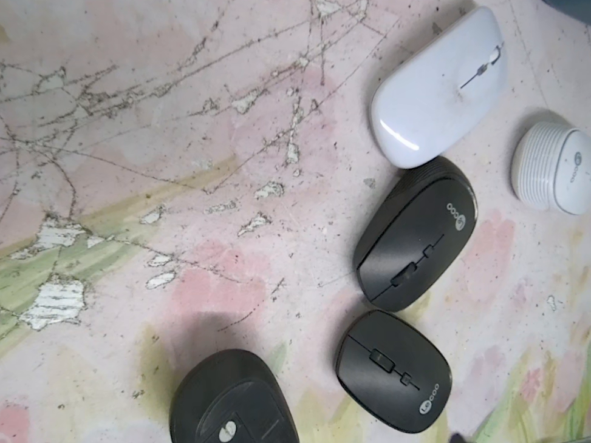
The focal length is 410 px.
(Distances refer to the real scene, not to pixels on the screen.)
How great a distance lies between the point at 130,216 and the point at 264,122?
8.4cm

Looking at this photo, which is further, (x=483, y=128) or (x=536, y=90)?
(x=536, y=90)

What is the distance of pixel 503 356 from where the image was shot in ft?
1.183

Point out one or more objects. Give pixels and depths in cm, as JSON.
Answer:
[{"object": "glossy white mouse", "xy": [437, 85], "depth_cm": 24.6}, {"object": "upturned black mouse", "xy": [232, 433], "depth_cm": 19.5}, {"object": "ribbed white mouse", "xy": [554, 165], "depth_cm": 30.8}]

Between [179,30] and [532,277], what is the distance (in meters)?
0.331

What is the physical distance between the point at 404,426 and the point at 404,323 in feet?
0.208

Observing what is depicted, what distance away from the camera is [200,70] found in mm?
198

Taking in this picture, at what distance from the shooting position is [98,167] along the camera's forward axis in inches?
7.03

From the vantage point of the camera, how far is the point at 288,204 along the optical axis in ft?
0.767

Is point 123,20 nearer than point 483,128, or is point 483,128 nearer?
point 123,20

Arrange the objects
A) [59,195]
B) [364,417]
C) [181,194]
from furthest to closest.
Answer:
[364,417]
[181,194]
[59,195]

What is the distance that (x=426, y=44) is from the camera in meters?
0.270

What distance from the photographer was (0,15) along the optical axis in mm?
154

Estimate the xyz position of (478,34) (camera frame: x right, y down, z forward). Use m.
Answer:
(0.107, -0.103, 0.261)

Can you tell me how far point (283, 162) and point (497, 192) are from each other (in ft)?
0.607

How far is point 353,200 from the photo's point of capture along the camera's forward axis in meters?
0.258

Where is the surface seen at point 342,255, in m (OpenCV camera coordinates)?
(0.028, 0.020, 0.259)

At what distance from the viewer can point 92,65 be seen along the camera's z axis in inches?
6.81
